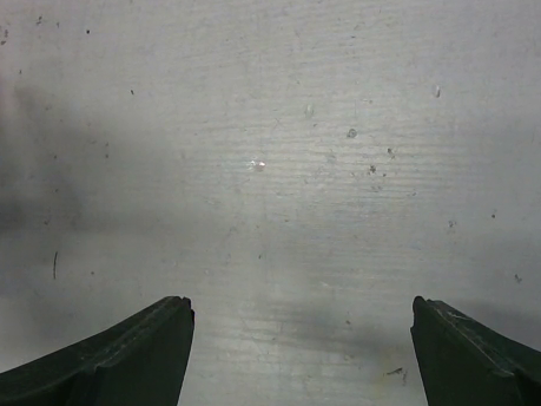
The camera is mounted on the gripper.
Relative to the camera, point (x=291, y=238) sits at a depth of 0.202 metres.
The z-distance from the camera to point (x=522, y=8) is 0.174 metres.
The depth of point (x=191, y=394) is 0.217 metres.
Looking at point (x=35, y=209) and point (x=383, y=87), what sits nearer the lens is point (x=383, y=87).
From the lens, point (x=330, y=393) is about 0.194 metres away.
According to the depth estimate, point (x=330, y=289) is 0.196 metres from the camera.
